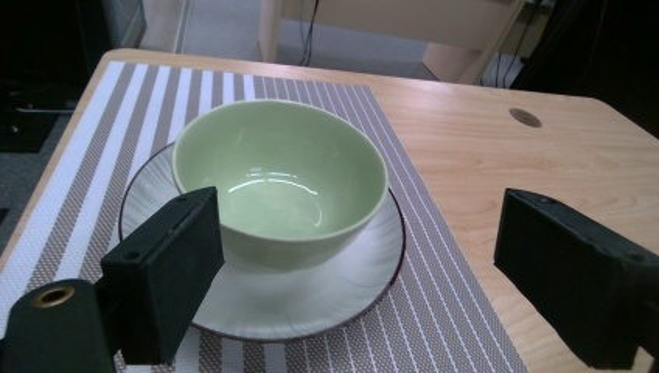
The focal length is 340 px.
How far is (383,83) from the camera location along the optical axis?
46.5 cm

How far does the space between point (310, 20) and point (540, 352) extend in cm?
149.5

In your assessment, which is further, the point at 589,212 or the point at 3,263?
the point at 589,212

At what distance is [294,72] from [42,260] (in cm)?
32.4

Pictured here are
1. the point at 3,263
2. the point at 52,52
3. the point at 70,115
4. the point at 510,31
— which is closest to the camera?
the point at 3,263

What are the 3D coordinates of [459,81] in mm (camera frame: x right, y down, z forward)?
(777, -631, 2016)

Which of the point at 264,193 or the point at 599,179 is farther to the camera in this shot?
the point at 599,179

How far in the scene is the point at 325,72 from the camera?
0.448 meters

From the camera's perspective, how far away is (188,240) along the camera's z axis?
0.242ft

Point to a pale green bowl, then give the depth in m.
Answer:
[282,182], 0.256 m

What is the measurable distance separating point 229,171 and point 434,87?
0.365 meters

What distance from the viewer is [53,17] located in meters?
1.021

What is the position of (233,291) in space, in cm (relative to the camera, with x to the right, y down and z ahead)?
(-5.7, 6.2, 20.1)

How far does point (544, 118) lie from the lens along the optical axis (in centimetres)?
50.1

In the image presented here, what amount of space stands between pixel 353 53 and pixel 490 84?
85.3cm

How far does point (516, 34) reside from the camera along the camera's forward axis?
1.756 meters

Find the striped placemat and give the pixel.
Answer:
[457,311]

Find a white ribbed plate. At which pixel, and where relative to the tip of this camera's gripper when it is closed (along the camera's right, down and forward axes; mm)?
[311,289], offset (-21, 57, 98)

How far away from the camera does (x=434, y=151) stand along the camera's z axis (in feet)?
1.213

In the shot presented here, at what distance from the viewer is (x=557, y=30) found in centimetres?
133.5
